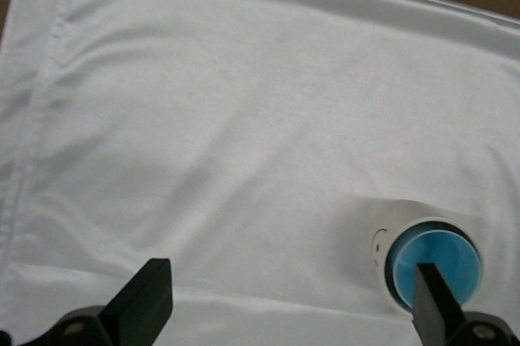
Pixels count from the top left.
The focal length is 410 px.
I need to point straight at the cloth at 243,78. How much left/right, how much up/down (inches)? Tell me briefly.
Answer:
Just 2.8 inches left and 3.4 inches up.
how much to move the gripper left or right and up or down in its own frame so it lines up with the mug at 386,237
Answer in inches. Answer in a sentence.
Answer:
Move 2.8 inches right and 2.3 inches down.
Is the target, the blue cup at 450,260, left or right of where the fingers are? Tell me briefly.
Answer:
right
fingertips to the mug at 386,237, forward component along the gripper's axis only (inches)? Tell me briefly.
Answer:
8.0 inches forward.
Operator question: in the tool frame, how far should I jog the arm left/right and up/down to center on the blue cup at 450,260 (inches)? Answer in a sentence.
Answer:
Move 4.7 inches right and 2.6 inches down.
